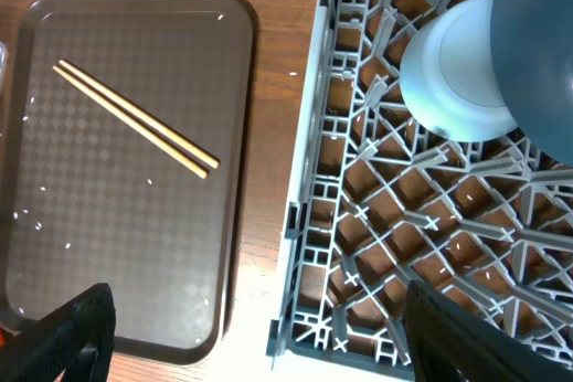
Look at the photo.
1. Suppose I mirror this picture across its horizontal axis. Would the light-blue cup then appear on the right or left?
right
2. Compared with the left side of the image, does the right side show more or less of the light-blue cup?
more
3. If one arm comes in from the left edge of the photo and another from the right, which arm is farther from the dark-blue plate at (x=564, y=61), left or right?
left
